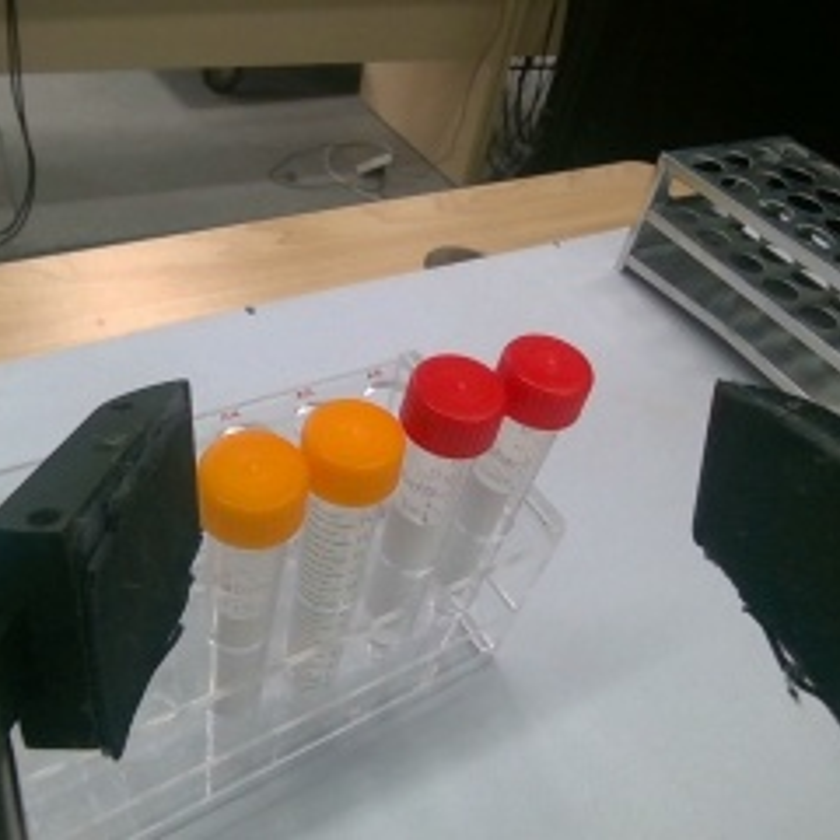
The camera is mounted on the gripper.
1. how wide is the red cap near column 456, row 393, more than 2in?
No.
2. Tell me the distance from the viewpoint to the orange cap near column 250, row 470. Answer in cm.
Around 13.9cm.
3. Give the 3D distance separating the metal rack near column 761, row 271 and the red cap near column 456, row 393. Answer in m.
Around 0.306m.
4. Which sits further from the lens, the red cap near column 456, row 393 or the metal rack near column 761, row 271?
The metal rack.
